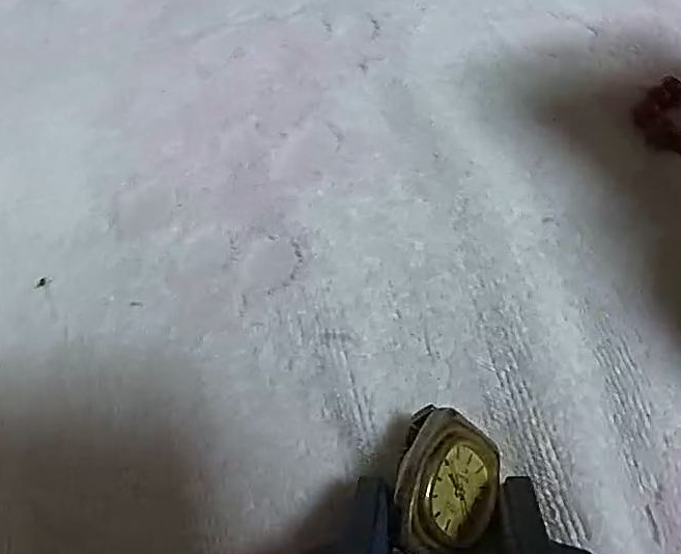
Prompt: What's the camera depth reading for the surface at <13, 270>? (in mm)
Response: Roughly 167 mm

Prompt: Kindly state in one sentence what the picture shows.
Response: The picture shows a gold-faced watch between the dark fingers of a gripper, above a whitish, textured cloth.

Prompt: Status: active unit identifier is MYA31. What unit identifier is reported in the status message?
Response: MYA31

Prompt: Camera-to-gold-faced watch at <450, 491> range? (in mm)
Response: Roughly 108 mm

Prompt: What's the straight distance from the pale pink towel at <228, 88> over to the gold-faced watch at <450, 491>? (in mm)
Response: Roughly 149 mm

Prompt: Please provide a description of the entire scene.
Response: A watch with a gold-coloured face is positioned between two dark gripper fingers at the bottom of the view. Beneath it lies a pale, textured fabric with faint pink areas and several ridges. A dark red object is partly visible at the right edge, and shadows fall across parts of the cloth.

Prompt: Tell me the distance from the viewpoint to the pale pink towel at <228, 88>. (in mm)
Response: Roughly 202 mm

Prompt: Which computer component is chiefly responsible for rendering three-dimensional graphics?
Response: The graphics processing unit

